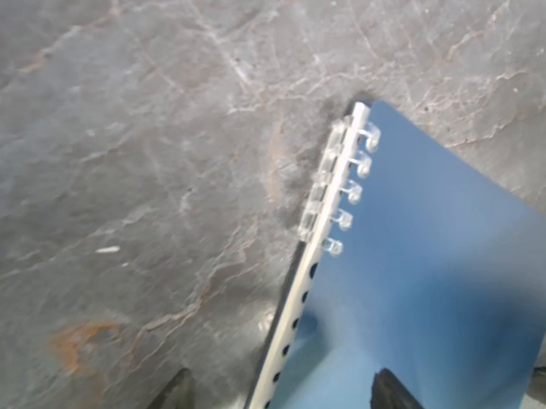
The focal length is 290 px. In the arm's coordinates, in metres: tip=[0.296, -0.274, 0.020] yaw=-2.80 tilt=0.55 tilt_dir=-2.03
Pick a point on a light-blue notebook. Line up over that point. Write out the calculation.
Light-blue notebook: at (433, 299)
Spot straight below the gripper: (273, 359)
Offset right in the image ≈ 0.077 m
Offset up in the image ≈ 0.010 m
Image right, in the arm's axes = (cos(yaw), sin(yaw)) = (cos(-2.80), sin(-2.80)) = (-0.942, -0.335)
Image up, in the arm's axes = (-sin(yaw), cos(yaw)) = (0.335, -0.942)
Move = offset right × image right + offset up × image up = 0.077 × (-0.942, -0.335) + 0.010 × (0.335, -0.942) = (-0.069, -0.035) m
Goal = tip + move = (0.296, -0.274) + (-0.069, -0.035) = (0.227, -0.309) m
Distance to move = √((-0.069)² + (-0.035)²) = 0.077 m
Lined up before moving (within 0.02 m)? 0.077 ≥ 0.02, so no
